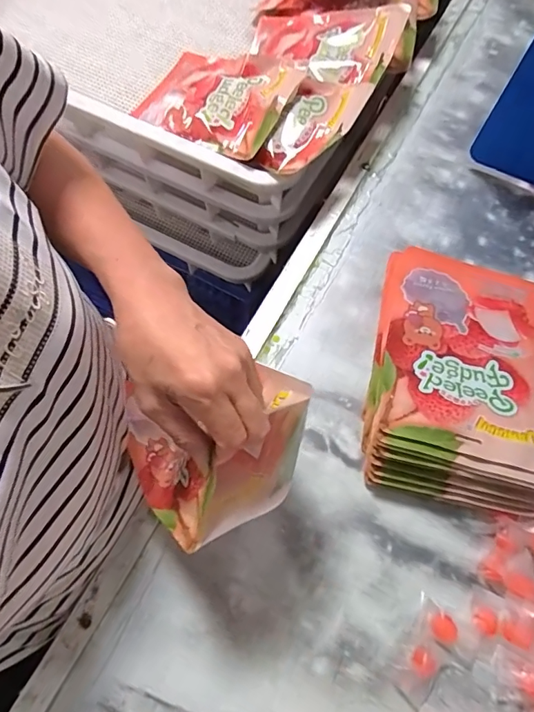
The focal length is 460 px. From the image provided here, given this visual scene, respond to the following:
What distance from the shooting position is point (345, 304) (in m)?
0.515

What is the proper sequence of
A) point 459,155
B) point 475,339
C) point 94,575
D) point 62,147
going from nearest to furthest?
point 62,147, point 94,575, point 475,339, point 459,155

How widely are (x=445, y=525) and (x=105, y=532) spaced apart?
1.008ft

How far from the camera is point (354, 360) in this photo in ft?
1.598

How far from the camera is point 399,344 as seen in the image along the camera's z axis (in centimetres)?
45.7

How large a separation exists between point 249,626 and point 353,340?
0.288 m

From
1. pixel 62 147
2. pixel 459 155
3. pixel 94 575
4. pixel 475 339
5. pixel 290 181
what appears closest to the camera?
pixel 62 147

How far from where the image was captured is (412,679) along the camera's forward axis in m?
0.385

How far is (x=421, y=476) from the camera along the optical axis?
41.3 centimetres

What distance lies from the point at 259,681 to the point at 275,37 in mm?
765

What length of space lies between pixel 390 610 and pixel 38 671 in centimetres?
29.5

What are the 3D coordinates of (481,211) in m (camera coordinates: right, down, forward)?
(0.267, -0.179, 0.572)

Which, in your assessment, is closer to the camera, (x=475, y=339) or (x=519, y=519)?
(x=519, y=519)

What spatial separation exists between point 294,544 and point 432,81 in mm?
654

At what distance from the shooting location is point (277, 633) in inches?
15.55

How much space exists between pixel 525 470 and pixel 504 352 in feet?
0.402

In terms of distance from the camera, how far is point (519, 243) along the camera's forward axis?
0.560 meters

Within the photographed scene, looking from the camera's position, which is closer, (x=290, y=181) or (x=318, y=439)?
(x=318, y=439)

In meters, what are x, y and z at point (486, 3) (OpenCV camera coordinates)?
(0.345, -0.556, 0.727)

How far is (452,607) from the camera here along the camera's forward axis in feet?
1.323

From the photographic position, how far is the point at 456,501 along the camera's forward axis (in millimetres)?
431

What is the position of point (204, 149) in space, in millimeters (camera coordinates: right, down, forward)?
(-74, -245, 547)
